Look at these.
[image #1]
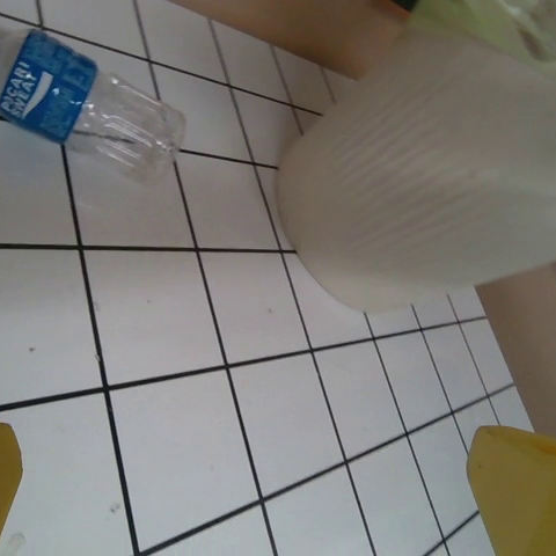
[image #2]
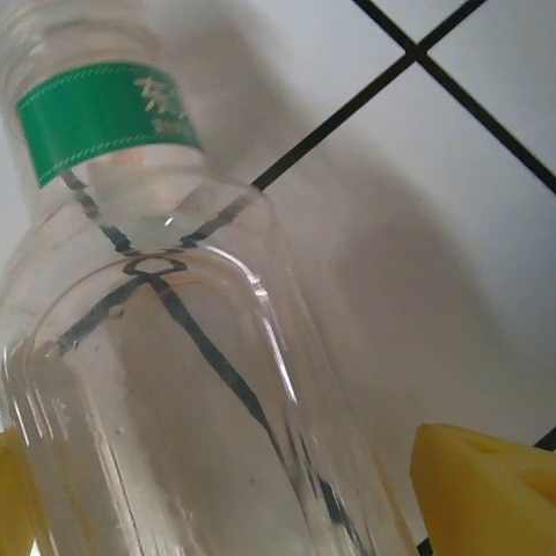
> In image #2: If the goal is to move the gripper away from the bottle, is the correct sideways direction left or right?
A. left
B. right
B.
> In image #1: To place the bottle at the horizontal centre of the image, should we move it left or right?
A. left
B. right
B.
